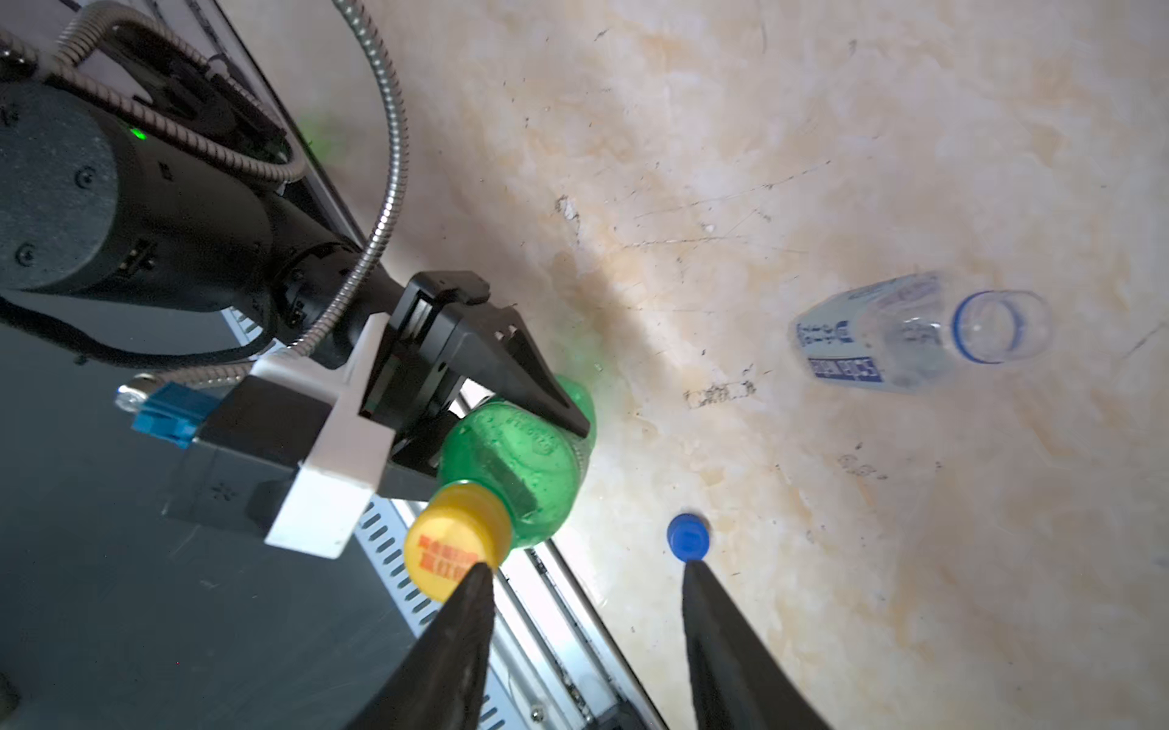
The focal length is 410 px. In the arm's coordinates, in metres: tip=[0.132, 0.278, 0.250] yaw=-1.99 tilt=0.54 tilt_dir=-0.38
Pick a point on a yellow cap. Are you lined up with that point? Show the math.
Yellow cap: at (460, 533)
Spot straight below the gripper: (596, 449)
Error right in the picture ≈ -0.041 m
Error up in the picture ≈ 0.003 m
Picture right, in the arm's axes = (cos(yaw), sin(yaw)) = (cos(-1.99), sin(-1.99)) = (-0.407, -0.913)
Picture up, in the arm's axes = (-sin(yaw), cos(yaw)) = (0.913, -0.407)
Move = error right * picture right + error up * picture up = -0.041 * (-0.407, -0.913) + 0.003 * (0.913, -0.407) = (0.019, 0.036) m
Target = tip + move = (0.132, 0.278) + (0.019, 0.036) = (0.151, 0.314) m
Distance to move = sqrt(0.019^2 + 0.036^2) = 0.041 m
Lined up (within 0.02 m)? 0.041 >= 0.02, so no
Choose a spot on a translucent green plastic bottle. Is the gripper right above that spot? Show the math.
Translucent green plastic bottle: at (505, 449)
Spot straight below the gripper: (596, 449)
Error right in the picture ≈ -0.037 m
Error up in the picture ≈ 0.021 m
Picture right, in the arm's axes = (cos(yaw), sin(yaw)) = (cos(-1.99), sin(-1.99)) = (-0.407, -0.913)
Picture up, in the arm's axes = (-sin(yaw), cos(yaw)) = (0.913, -0.407)
Move = error right * picture right + error up * picture up = -0.037 * (-0.407, -0.913) + 0.021 * (0.913, -0.407) = (0.034, 0.025) m
Target = tip + move = (0.132, 0.278) + (0.034, 0.025) = (0.166, 0.303) m
Distance to move = sqrt(0.034^2 + 0.025^2) = 0.042 m
Lined up (within 0.02 m)? 0.042 >= 0.02, so no
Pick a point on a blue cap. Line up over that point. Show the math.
Blue cap: at (688, 536)
Spot straight below the gripper: (596, 449)
Error right in the picture ≈ 0.073 m
Error up in the picture ≈ -0.061 m
Picture right, in the arm's axes = (cos(yaw), sin(yaw)) = (cos(-1.99), sin(-1.99)) = (-0.407, -0.913)
Picture up, in the arm's axes = (-sin(yaw), cos(yaw)) = (0.913, -0.407)
Move = error right * picture right + error up * picture up = 0.073 * (-0.407, -0.913) + (-0.061) * (0.913, -0.407) = (-0.085, -0.042) m
Target = tip + move = (0.132, 0.278) + (-0.085, -0.042) = (0.047, 0.236) m
Distance to move = sqrt((-0.085)^2 + (-0.042)^2) = 0.095 m
Lined up already (within 0.02 m)? 0.095 >= 0.02, so no
